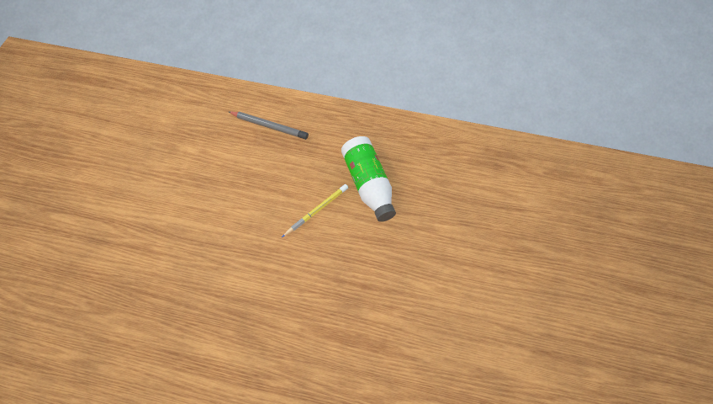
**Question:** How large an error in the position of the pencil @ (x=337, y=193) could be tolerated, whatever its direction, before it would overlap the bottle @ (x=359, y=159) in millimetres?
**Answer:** 13 mm

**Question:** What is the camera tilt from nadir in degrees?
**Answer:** 28 degrees

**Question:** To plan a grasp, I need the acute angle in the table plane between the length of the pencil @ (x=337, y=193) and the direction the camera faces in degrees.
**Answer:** 47 degrees

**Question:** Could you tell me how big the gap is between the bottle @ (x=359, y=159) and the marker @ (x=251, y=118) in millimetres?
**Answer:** 72 mm

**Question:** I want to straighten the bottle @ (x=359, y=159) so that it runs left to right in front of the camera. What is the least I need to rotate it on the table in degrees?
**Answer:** 70 degrees

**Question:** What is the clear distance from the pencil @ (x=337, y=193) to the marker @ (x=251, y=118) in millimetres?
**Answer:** 110 mm

